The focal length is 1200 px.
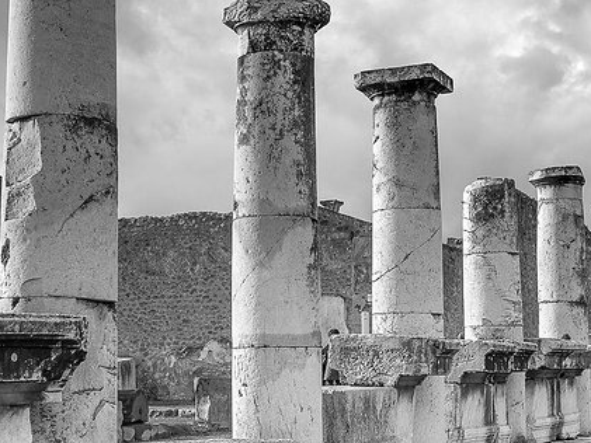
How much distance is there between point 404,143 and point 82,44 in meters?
4.92

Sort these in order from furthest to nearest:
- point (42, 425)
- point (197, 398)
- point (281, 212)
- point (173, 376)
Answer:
point (173, 376), point (197, 398), point (281, 212), point (42, 425)

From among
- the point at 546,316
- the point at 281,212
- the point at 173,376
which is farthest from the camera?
the point at 173,376

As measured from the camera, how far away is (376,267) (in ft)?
34.3

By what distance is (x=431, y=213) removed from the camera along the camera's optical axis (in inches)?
408

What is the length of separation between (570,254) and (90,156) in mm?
10130

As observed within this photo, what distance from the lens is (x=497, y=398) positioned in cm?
1170

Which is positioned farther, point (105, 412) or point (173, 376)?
point (173, 376)

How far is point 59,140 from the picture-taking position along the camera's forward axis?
5765mm

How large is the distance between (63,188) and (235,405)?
112 inches

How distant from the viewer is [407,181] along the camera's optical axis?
10.3 m

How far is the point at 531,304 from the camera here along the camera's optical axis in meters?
32.0

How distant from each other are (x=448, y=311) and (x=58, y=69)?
2404 cm

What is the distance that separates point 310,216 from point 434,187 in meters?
2.62

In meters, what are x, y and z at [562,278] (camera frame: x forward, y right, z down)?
(14.93, 3.33, 0.71)

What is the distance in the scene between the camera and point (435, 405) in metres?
9.88

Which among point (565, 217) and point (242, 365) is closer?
point (242, 365)

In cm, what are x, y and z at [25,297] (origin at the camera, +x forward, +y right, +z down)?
(570, -126, 36)

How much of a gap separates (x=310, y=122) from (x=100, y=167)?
8.38 feet

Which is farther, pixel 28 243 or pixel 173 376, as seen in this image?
pixel 173 376

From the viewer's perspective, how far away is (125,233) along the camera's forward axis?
28.4 meters

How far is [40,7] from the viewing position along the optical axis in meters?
5.81

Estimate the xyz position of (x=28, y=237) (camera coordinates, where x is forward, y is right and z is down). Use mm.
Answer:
(5720, -1258, 75)
